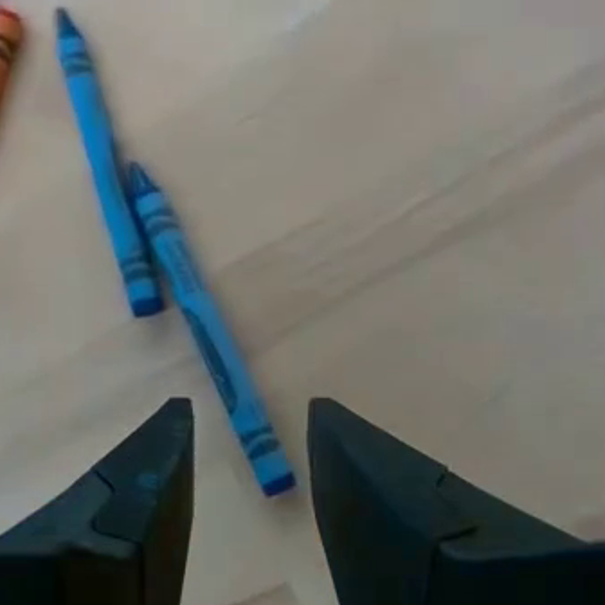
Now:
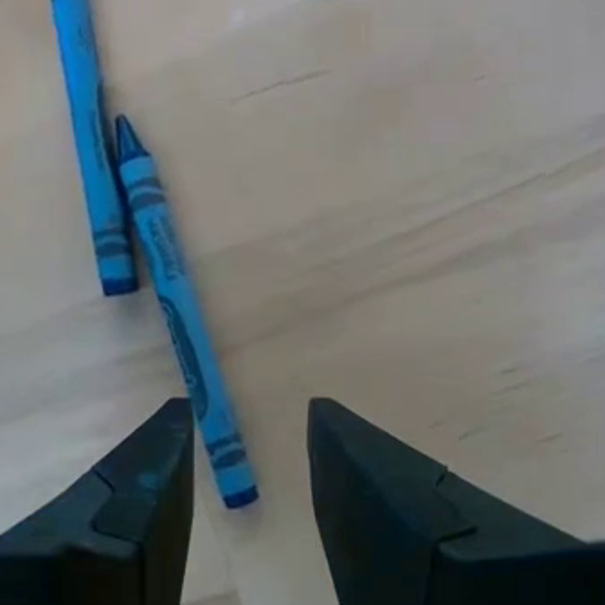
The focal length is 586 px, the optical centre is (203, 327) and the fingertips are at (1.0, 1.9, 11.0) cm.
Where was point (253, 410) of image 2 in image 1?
[280, 404]
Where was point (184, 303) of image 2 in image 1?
[205, 313]
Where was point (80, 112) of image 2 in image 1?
[98, 167]
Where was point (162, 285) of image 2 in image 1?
[183, 299]
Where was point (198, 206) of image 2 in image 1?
[208, 227]
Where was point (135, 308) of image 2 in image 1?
[164, 325]
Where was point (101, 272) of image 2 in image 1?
[130, 297]
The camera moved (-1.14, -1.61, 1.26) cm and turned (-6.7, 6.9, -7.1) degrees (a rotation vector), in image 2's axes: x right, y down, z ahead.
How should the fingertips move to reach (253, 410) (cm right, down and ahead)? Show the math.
In image 1: (280, 404)
Lens distortion: small
With the camera's turn undone = (280, 404) rotated by (6.7, -6.9, 7.1) degrees = (203, 339)
Disparity in y = 339 - 410 = -71 px
Pixels from centre = 339 - 327 = 12 px
Depth = (focal length * move down - pixels from centre * move ahead) / disparity = (586 * (-1.61) - 12 * 1.26) / (-71) = (-943.46 - 15.12) / (-71) = -958.58 / (-71) = 13.5 cm
Right of the camera = (x - centre x) * depth / focal length = (253 - 203) * 13.5 / 586 = 1.2 cm
Down from the camera = (y - centre y) * depth / focal length = (410 - 327) * 13.5 / 586 = 1.9 cm
From the fingertips = (right, down, depth) - fingertips = (1.2, 1.9, 13.5) - (1.0, 1.9, 11.0) = (0.2, 0.0, 2.5) cm
Would closing now pinch that exact spot? no
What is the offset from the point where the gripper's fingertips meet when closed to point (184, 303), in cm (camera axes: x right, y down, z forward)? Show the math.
In image 1: (205, 313)
Lens distortion: small
With the camera's turn undone = (205, 313) rotated by (6.7, -6.9, 7.1) degrees = (140, 240)
Disparity in y = 240 - 303 = -63 px
Pixels from centre = 240 - 327 = -87 px
Depth = (focal length * move down - pixels from centre * move ahead) / disparity = (586 * (-1.61) - (-87) * 1.26) / (-63) = (-943.46 - (-109.62)) / (-63) = -833.84 / (-63) = 13.2 cm
Right of the camera = (x - centre x) * depth / focal length = (184 - 203) * 13.2 / 586 = -0.4 cm
Down from the camera = (y - centre y) * depth / focal length = (303 - 327) * 13.2 / 586 = -0.5 cm
From the fingertips = (right, down, depth) - fingertips = (-0.4, -0.5, 13.2) - (1.0, 1.9, 11.0) = (-1.4, -2.4, 2.2) cm
Would closing now pinch that exact spot? no
